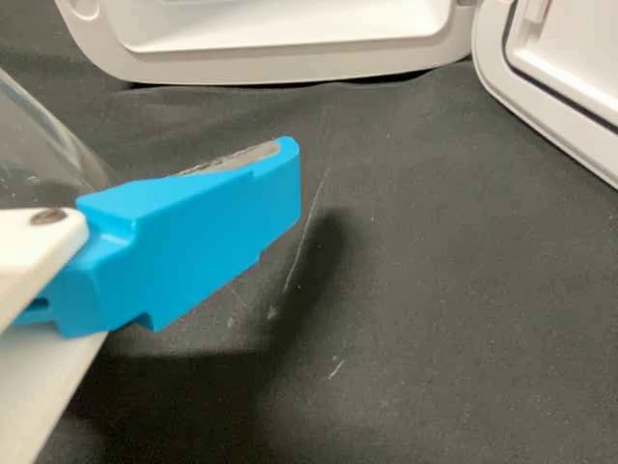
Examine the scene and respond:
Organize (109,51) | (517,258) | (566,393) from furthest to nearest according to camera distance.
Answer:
(109,51)
(517,258)
(566,393)

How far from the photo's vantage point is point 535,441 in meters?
0.136

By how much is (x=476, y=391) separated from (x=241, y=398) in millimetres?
83

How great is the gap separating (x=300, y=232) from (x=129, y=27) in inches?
7.52

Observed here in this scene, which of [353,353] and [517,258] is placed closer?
[353,353]

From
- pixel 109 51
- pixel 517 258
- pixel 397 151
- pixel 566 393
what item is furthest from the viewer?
pixel 109 51

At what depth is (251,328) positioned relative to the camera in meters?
0.172

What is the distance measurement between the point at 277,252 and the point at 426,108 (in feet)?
0.450

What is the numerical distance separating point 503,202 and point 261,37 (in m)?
0.186

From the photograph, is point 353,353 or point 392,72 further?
point 392,72

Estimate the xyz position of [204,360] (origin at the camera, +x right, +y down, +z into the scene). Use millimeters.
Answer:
(-39, 50, 164)

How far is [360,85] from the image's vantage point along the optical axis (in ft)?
0.936

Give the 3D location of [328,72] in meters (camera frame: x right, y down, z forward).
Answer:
(0.016, -0.108, 0.285)

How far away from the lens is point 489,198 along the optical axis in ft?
0.679

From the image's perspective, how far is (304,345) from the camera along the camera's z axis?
16.4 centimetres

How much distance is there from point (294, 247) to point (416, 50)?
164 mm

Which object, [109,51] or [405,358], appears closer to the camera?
[405,358]

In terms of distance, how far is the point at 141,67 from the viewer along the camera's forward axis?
287 mm

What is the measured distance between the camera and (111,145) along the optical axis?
265 mm

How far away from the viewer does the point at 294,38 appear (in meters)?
0.276

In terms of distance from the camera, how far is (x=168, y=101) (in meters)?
0.291

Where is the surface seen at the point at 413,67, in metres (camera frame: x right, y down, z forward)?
(0.072, -0.109, 0.280)

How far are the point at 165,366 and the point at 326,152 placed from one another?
14.3cm
